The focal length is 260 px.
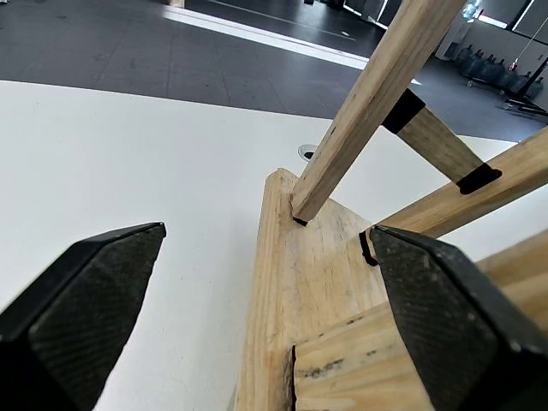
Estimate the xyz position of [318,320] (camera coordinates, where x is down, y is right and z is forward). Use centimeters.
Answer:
(5.6, 2.5, 14.2)

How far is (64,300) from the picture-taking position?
5.3 cm

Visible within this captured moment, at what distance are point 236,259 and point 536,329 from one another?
230mm

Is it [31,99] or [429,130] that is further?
[31,99]

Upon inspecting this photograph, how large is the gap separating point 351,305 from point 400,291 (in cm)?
9.2

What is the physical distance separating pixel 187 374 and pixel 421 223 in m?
0.20

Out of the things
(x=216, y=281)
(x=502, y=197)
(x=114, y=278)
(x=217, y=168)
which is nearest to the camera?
(x=114, y=278)

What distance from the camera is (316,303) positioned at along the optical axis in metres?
0.15

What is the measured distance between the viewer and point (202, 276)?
238 mm

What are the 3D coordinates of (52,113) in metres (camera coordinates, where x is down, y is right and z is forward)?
(-0.139, -0.290, 0.339)

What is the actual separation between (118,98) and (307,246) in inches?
15.62

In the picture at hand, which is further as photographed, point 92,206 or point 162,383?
point 92,206

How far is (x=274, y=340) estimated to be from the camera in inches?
5.02

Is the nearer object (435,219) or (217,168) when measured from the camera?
(435,219)

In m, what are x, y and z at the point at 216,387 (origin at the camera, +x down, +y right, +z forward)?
(0.120, -0.041, 0.186)

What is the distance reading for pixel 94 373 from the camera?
61mm

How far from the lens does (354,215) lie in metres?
0.25

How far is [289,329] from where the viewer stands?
0.448 ft

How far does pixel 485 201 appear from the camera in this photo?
17.2 centimetres

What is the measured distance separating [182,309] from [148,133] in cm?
26.3

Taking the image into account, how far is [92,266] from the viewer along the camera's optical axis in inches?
2.45

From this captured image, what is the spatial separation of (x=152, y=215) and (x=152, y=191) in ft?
0.12

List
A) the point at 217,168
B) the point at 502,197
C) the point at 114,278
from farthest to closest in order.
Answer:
the point at 217,168 > the point at 502,197 > the point at 114,278
